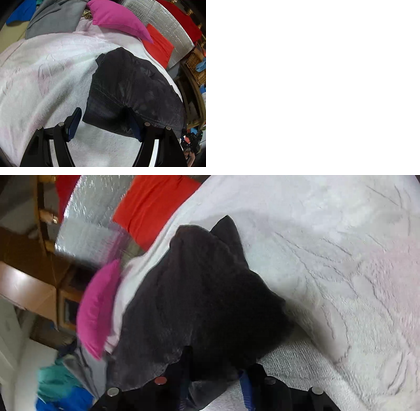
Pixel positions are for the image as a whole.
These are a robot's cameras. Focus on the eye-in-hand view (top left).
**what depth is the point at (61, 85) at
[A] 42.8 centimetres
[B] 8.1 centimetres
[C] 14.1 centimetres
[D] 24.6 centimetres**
[C]

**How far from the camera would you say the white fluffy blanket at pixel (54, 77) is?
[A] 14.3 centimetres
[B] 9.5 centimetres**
[A]

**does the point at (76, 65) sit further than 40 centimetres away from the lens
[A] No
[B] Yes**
[A]

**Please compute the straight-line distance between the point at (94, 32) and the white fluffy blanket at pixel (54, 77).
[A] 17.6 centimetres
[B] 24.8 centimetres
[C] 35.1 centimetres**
[C]

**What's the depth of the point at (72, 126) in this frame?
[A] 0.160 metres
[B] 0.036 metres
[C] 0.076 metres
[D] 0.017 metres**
[C]

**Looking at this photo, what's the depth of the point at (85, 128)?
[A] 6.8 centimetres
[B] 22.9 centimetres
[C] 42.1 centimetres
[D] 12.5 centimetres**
[D]

